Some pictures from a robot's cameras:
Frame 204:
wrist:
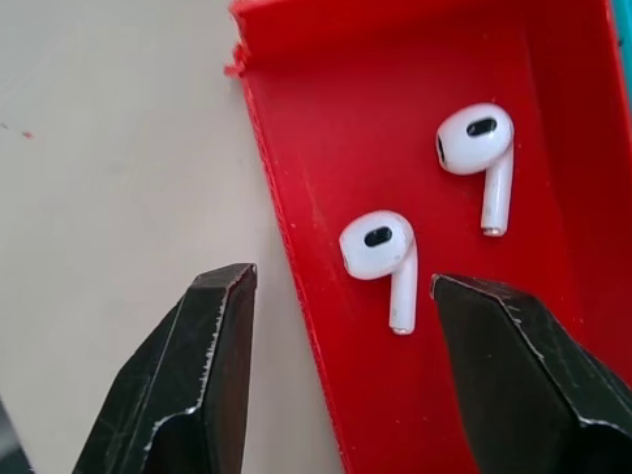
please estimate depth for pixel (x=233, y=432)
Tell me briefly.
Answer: About 7.4 cm from the camera.
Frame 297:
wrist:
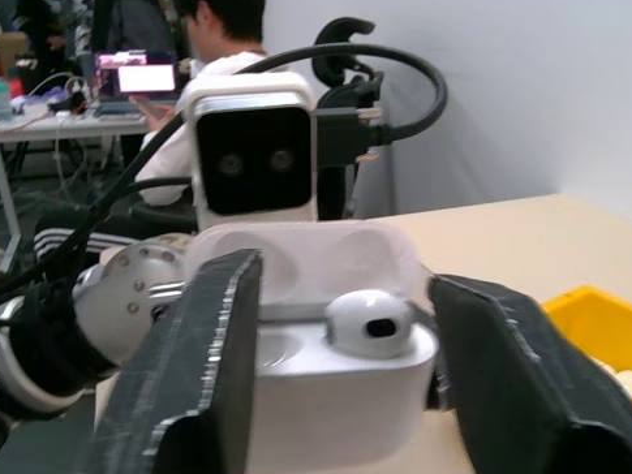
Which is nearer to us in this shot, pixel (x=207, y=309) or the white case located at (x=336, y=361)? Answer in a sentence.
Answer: Pixel (x=207, y=309) is nearer.
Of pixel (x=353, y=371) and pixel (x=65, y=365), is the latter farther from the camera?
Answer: yes
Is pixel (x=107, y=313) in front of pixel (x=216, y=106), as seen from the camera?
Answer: no
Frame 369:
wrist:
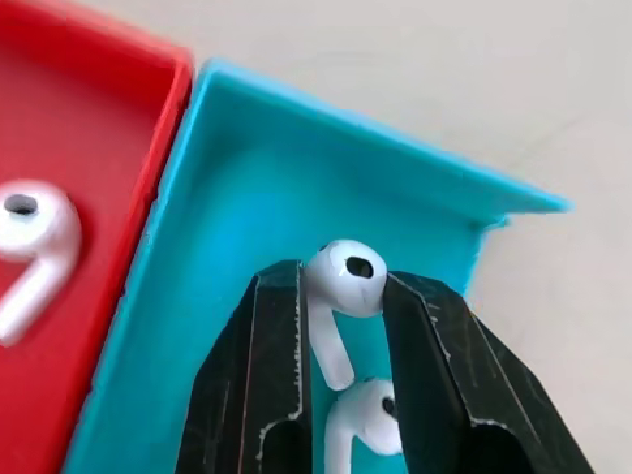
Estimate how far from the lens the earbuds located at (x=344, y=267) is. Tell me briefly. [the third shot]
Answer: 9.8 cm, roughly.
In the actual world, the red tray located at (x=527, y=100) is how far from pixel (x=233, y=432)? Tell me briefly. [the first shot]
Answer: Around 10.9 cm.
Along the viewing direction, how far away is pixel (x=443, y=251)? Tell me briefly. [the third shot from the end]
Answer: About 13.3 cm.
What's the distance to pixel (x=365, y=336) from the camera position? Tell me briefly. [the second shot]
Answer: 11.7 cm from the camera.
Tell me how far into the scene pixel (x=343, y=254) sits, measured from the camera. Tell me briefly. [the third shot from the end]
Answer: Estimated at 12.4 cm.
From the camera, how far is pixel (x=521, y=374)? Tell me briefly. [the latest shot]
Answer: 6.9 cm from the camera.
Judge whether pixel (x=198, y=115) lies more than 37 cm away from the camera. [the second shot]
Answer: no
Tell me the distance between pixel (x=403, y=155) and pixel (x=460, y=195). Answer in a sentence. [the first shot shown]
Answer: The distance is about 1.8 cm.
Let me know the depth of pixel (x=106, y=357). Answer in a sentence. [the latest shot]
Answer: I'd say 9.0 cm.
